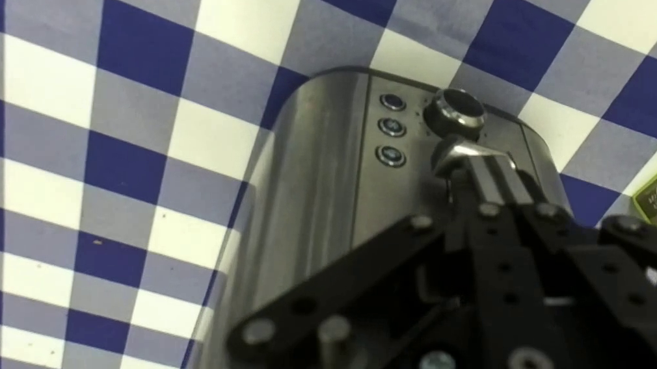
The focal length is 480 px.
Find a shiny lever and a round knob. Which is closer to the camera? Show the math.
Shiny lever: pixel (456, 151), depth: about 17.8 cm
Round knob: pixel (460, 113), depth: about 20.6 cm
Depths: 17.8 < 20.6
Closer to the camera: shiny lever
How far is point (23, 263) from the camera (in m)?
0.33
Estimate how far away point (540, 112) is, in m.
0.27
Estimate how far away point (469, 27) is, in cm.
24.1
